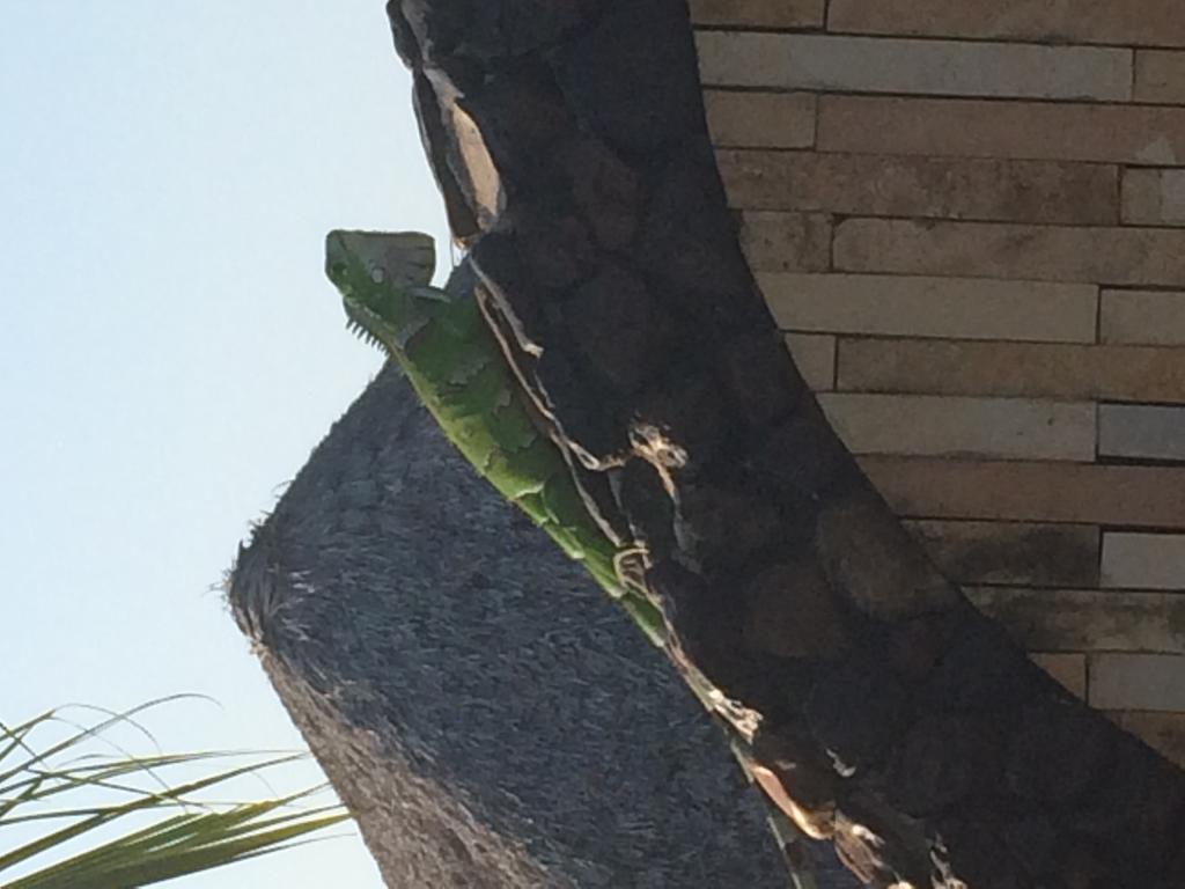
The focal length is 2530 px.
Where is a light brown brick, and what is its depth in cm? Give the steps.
Pixel: (912, 66)
Edge pixels: (699, 56), (1130, 78)
Apparent size = √((1130 − 699)² + (78 − 56)²) = 432 px
Actual size ≈ 38.0 cm
Distance = focal length × actual size / apparent size = 2530 × 38.0 / 432 = 222.5 cm
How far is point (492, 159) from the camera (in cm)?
219.9
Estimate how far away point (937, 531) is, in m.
2.226
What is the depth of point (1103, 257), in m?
2.232
